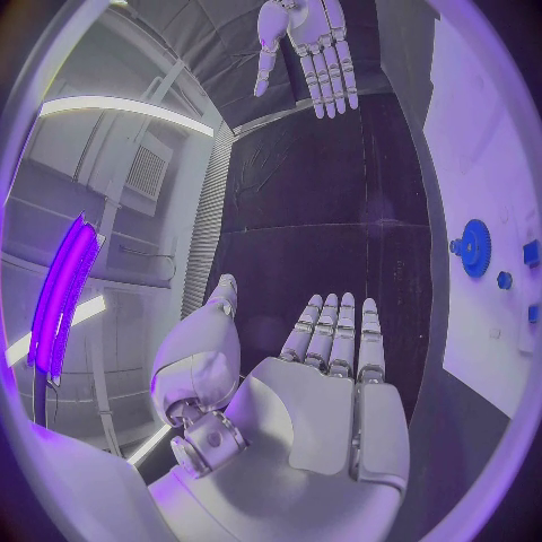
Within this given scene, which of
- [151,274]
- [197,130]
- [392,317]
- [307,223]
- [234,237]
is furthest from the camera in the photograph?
[151,274]

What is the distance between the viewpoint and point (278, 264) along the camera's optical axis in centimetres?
83.8

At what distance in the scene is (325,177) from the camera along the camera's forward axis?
755 mm

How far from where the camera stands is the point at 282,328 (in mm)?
785

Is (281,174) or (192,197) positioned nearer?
(281,174)

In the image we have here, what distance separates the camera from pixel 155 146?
128.5 cm

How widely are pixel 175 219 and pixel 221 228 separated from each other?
0.873m

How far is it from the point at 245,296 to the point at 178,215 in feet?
4.095

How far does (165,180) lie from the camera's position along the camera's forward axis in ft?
5.130

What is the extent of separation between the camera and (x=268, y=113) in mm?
960

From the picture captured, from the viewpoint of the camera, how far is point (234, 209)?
1061mm

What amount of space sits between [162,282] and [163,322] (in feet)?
1.175

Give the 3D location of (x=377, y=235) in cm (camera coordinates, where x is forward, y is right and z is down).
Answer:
(61.3, 48.8, -14.2)

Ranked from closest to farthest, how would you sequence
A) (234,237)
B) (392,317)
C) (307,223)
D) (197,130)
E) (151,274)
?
(392,317), (307,223), (234,237), (197,130), (151,274)

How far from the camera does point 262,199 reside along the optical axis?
94.2cm

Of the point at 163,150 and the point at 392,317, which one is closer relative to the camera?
the point at 392,317

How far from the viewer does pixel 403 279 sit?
0.545m

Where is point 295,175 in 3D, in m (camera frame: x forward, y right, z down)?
(0.845, 0.131, -0.470)

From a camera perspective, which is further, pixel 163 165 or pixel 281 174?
pixel 163 165

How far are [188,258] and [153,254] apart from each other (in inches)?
31.05

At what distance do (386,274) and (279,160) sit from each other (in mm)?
833

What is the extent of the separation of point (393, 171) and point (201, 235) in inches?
55.79

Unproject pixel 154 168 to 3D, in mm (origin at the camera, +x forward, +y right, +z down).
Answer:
(1352, -1437, -1008)
